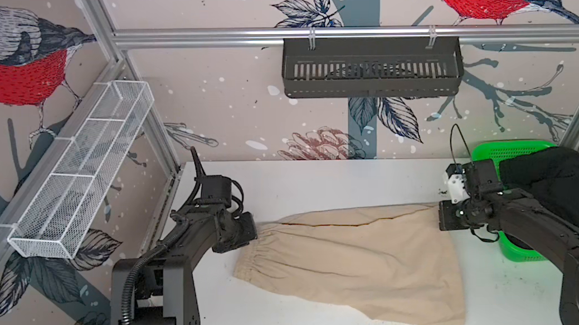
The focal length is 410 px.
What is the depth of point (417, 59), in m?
0.96
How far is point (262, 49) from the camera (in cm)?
99.8
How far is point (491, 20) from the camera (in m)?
0.95
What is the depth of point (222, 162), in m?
1.25
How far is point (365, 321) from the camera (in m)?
0.92
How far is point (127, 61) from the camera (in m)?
0.98
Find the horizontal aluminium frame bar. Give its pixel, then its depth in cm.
(296, 36), 93.7 cm
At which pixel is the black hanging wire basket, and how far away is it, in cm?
(330, 67), 95.3 cm
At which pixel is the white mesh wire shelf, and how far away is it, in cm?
(56, 221), 71.1 cm
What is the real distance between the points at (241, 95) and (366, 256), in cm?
54.3
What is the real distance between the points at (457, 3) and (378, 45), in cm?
20.0
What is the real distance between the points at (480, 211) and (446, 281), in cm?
25.7
